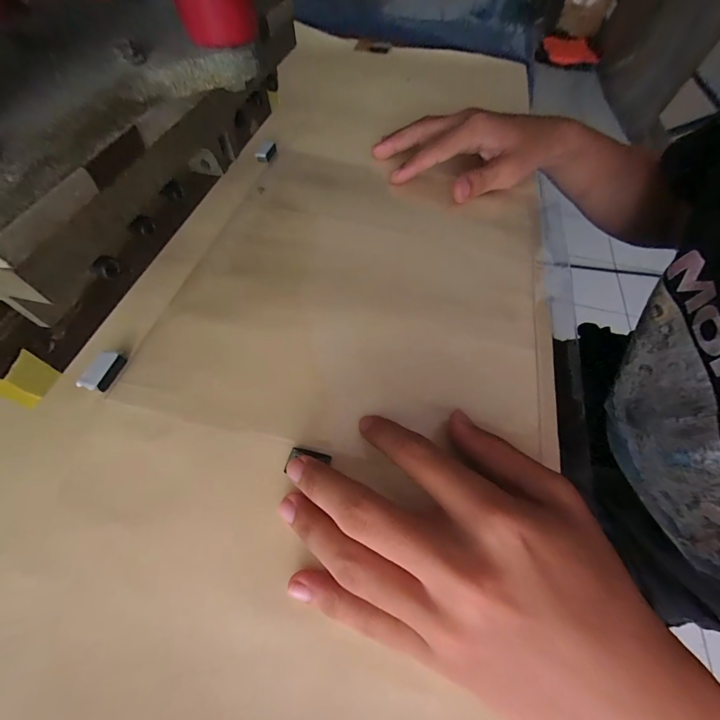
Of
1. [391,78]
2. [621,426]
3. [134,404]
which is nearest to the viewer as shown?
[134,404]

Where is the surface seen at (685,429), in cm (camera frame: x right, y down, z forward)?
(26.1, 5.6, 25.8)

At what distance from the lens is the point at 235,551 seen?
154 mm

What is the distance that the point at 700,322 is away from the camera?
25.0 cm

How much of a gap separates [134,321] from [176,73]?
0.14m

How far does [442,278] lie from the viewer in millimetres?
253

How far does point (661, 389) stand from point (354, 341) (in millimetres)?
285

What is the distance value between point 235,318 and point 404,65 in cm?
45.9

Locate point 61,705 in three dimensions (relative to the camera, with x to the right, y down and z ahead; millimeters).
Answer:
(-114, 132, 123)

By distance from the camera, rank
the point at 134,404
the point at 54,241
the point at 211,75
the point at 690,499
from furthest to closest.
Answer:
1. the point at 690,499
2. the point at 134,404
3. the point at 211,75
4. the point at 54,241

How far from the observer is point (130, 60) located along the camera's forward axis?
12.9 cm

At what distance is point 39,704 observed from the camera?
123 mm

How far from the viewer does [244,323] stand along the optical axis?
21.8 cm

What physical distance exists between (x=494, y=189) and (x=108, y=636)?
1.296 ft

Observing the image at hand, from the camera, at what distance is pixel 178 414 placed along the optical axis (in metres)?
0.19

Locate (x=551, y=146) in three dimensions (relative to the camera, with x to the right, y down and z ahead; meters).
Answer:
(0.182, -0.203, 0.306)

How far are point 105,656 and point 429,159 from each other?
38.3 cm

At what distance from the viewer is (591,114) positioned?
0.56 m

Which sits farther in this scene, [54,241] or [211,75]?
[211,75]

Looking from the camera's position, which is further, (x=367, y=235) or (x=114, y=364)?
(x=367, y=235)

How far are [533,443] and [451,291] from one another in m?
0.12

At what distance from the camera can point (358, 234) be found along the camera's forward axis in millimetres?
270
